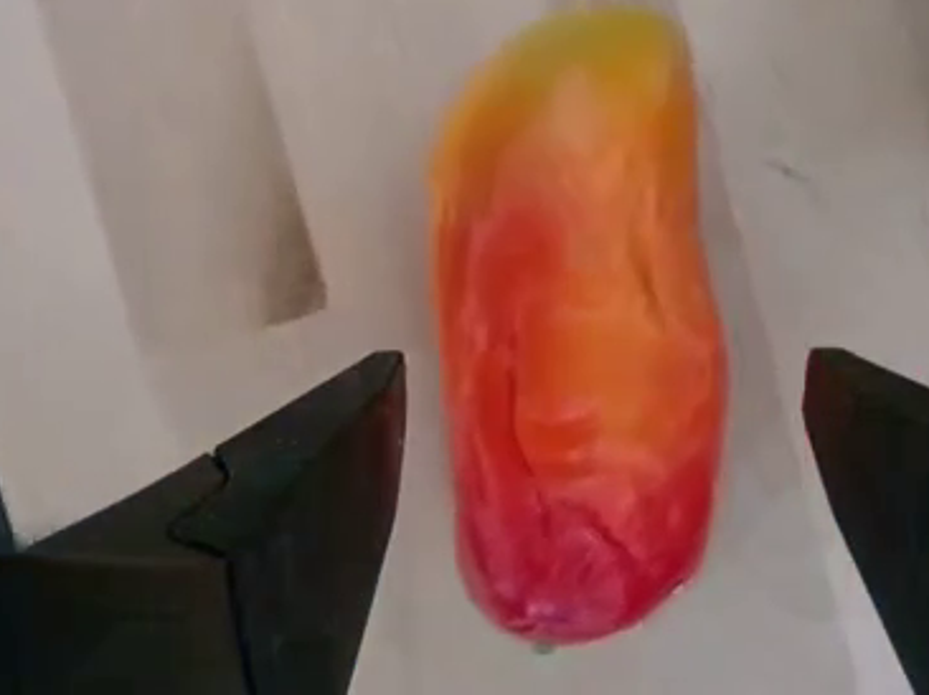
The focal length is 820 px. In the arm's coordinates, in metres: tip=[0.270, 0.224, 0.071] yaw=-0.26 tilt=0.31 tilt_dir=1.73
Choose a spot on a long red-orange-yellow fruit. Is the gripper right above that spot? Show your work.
Long red-orange-yellow fruit: at (574, 292)
Where the gripper would land: (609, 344)
Gap right in the image ≈ -0.005 m
Gap up in the image ≈ 0.009 m
Image right, in the arm's axes = (cos(yaw), sin(yaw)) = (cos(-0.26), sin(-0.26)) = (0.966, -0.257)
Image up, in the arm's axes = (-sin(yaw), cos(yaw)) = (0.257, 0.966)
Move = gap right · image right + gap up · image up = -0.005 · (0.966, -0.257) + 0.009 · (0.257, 0.966) = (-0.003, 0.010) m
Target = tip + move = (0.270, 0.224) + (-0.003, 0.010) = (0.267, 0.234) m
Length of the move = √((-0.003)² + 0.010²) = 0.010 m
Lined up (within 0.02 m)? 0.010 < 0.02, so yes
